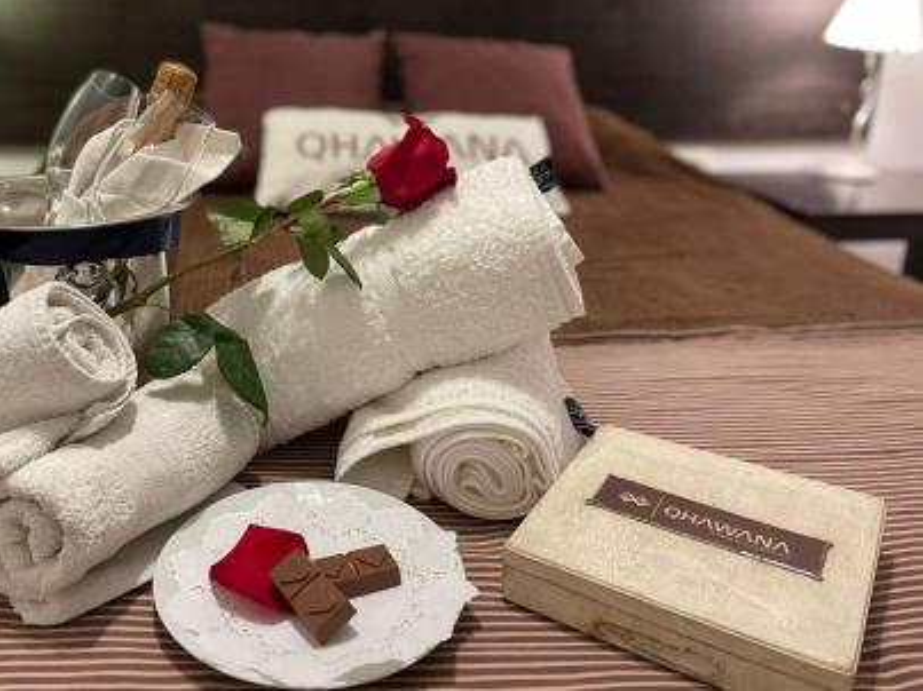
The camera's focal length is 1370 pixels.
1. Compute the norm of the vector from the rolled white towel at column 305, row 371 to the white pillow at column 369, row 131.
87.1 cm
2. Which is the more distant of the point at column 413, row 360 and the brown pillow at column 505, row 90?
The brown pillow at column 505, row 90
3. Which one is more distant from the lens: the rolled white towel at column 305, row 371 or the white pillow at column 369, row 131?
The white pillow
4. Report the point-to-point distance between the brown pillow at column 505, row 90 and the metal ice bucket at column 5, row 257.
122.2 cm
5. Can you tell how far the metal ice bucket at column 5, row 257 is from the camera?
114.4 cm
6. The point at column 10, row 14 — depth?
235.1 cm
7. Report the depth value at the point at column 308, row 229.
118.3 cm
